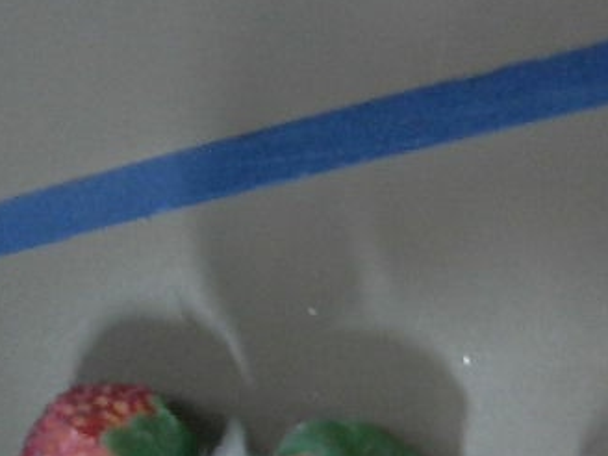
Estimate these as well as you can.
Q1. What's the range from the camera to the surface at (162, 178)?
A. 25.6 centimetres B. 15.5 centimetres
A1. B

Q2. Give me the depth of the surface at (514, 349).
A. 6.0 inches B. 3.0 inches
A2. A

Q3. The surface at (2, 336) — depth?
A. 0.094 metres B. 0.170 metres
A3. B

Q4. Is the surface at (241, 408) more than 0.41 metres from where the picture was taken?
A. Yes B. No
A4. B

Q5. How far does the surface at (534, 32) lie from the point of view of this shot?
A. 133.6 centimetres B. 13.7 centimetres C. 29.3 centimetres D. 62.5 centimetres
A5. B

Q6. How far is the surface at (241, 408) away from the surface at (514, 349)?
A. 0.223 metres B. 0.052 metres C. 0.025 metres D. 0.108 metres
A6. B

